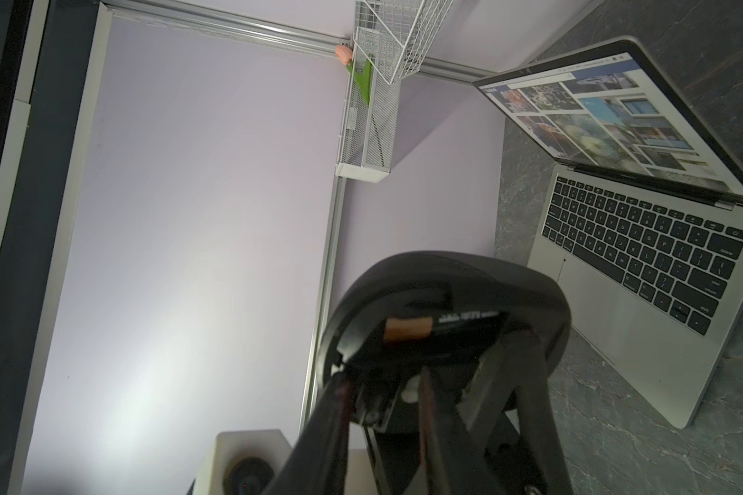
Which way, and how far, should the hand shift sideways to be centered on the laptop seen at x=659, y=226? 31.4 cm right
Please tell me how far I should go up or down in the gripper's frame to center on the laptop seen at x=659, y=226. 9.1 cm down
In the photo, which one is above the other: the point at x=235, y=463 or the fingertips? The fingertips
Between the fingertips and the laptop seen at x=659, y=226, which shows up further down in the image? The fingertips
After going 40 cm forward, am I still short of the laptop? No
